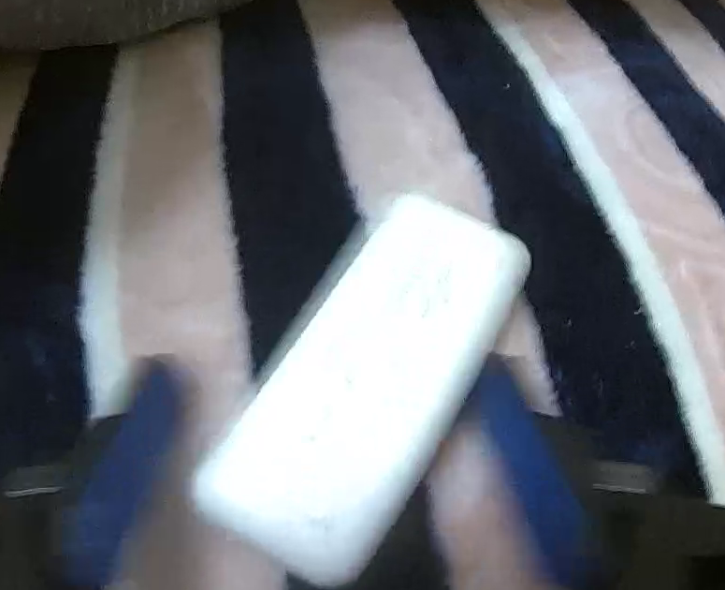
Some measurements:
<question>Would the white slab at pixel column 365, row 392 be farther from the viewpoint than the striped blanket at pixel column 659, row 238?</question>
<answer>No</answer>
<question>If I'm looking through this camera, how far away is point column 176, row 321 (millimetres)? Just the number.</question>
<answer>128</answer>
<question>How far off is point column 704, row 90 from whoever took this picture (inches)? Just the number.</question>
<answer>7</answer>
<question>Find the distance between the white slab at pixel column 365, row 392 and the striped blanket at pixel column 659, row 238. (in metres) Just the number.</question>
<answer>0.10</answer>
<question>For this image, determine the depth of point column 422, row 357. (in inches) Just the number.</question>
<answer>5</answer>
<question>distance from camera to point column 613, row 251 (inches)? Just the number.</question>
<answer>6</answer>
